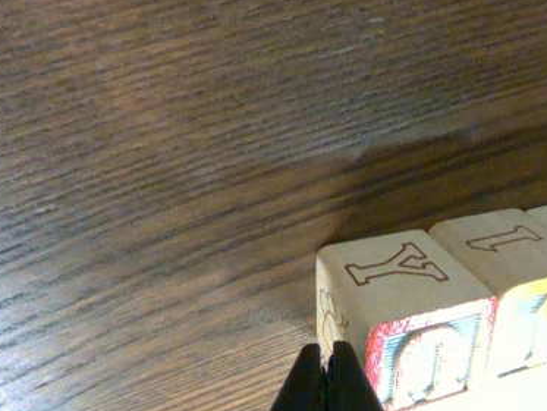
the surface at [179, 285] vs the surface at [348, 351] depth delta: 0.023 meters
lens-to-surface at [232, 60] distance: 0.092 meters
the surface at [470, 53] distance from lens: 0.103 meters
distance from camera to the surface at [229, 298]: 0.114 meters
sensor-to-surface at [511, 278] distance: 0.096 meters
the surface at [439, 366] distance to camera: 0.095 meters
